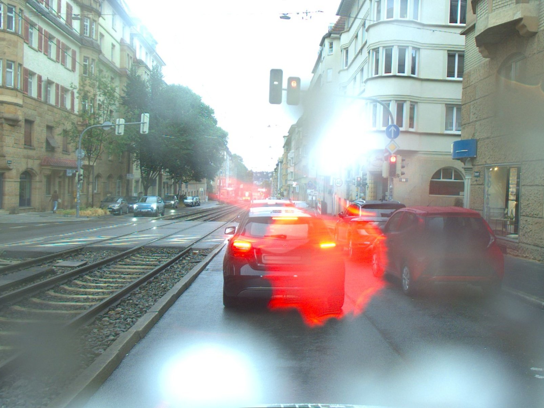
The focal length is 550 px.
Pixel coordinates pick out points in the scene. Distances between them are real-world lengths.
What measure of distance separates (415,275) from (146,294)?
14.6 feet

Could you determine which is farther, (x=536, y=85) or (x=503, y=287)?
(x=536, y=85)

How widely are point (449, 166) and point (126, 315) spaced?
30.4 meters

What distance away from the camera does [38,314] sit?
7.91 m

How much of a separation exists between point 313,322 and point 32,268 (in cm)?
750

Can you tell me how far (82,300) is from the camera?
8922mm

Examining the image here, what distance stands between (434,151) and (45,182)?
2735cm

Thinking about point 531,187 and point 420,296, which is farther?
point 531,187

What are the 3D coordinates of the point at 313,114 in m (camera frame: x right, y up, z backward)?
(5.59, 11.34, -72.56)

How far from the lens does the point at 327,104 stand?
57305mm

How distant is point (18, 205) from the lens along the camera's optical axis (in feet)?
118

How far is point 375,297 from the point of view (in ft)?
29.3

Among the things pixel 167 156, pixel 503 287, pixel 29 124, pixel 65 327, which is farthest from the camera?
pixel 167 156

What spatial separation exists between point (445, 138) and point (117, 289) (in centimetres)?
2851

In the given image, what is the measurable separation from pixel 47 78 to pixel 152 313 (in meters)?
37.7

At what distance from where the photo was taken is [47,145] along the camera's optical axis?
4090cm

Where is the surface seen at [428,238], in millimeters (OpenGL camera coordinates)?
(2588, -538, -9053)

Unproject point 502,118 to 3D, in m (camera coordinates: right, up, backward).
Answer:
(6.81, 2.40, -16.07)

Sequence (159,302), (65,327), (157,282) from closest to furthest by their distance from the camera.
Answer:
(65,327), (159,302), (157,282)

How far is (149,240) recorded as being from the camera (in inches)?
746

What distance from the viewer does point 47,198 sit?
41.1m

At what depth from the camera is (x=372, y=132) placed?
34505mm

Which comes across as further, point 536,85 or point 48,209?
point 48,209
